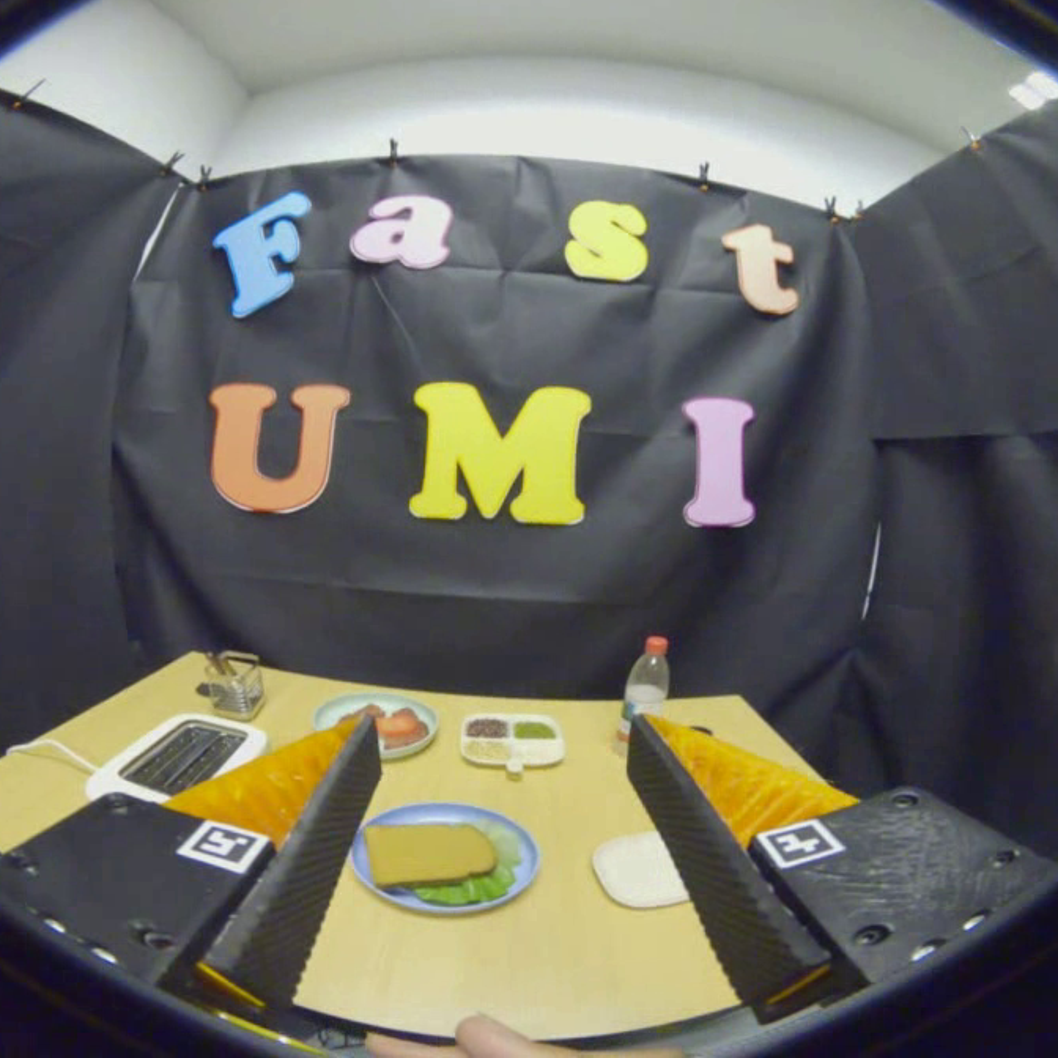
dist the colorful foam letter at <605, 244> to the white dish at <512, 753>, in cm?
116.1 centimeters
